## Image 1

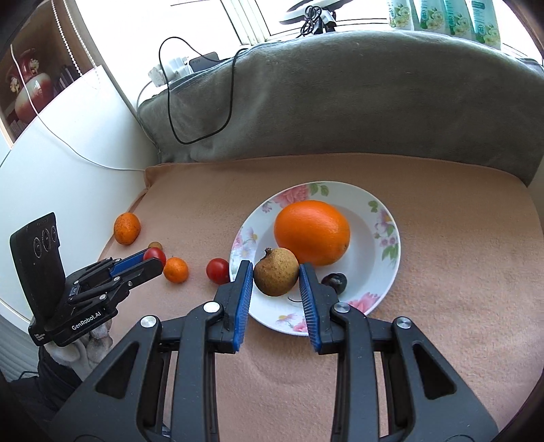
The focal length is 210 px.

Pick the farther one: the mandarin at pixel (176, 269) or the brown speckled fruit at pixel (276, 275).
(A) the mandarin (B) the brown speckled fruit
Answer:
A
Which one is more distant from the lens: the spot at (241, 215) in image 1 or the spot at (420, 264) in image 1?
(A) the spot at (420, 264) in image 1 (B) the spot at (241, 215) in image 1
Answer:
B
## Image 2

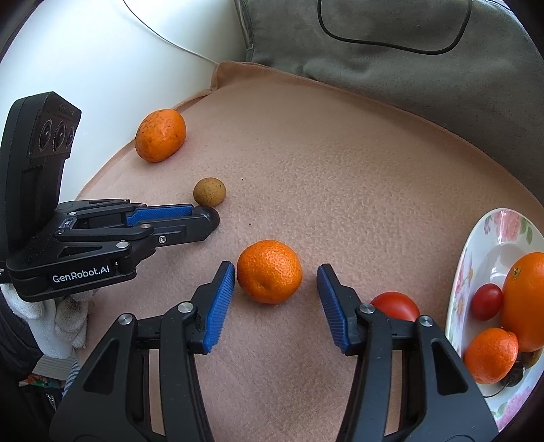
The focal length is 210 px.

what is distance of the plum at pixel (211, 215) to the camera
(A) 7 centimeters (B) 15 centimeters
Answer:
B
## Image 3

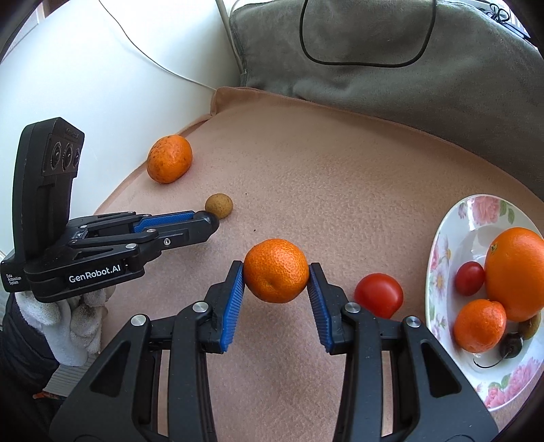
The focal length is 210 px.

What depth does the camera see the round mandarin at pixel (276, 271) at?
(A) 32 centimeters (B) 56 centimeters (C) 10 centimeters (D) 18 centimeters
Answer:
C
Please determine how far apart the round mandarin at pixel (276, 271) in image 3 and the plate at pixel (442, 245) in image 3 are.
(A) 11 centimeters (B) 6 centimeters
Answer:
A
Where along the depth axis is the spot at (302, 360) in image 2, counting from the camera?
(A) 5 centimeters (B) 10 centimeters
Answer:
B
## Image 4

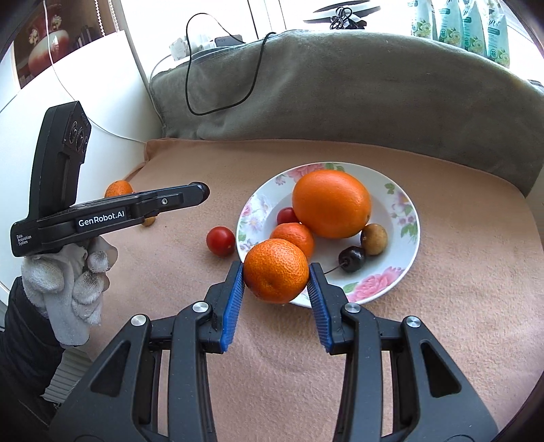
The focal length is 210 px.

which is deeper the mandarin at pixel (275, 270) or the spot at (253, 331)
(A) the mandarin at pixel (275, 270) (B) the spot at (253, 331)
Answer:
B
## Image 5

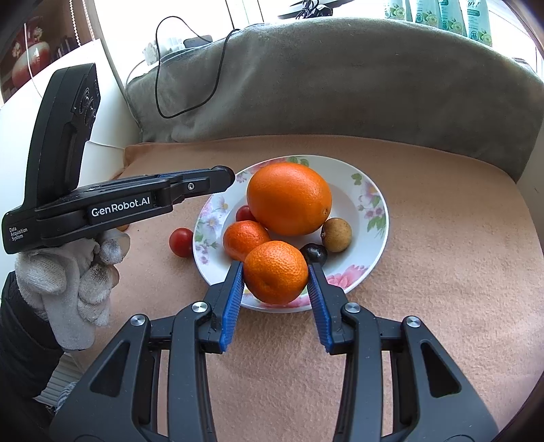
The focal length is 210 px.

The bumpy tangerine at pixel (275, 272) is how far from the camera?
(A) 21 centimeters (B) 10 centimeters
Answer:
B
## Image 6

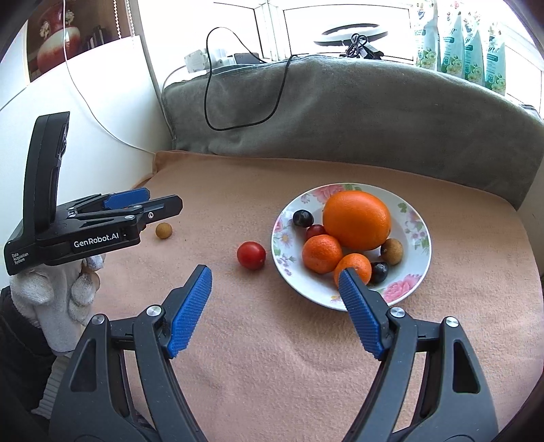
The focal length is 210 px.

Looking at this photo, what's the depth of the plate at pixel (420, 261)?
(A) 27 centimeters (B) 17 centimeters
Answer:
B
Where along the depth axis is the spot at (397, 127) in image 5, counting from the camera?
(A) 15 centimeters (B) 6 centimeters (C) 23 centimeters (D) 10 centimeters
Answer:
C
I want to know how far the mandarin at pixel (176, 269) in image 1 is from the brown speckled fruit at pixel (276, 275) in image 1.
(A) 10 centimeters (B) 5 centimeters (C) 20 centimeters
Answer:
C
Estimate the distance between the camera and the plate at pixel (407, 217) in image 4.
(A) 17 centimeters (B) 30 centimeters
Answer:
A
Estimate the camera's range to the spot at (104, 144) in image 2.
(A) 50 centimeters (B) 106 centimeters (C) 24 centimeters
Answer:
C
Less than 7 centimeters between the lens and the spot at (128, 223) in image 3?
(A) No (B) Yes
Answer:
A
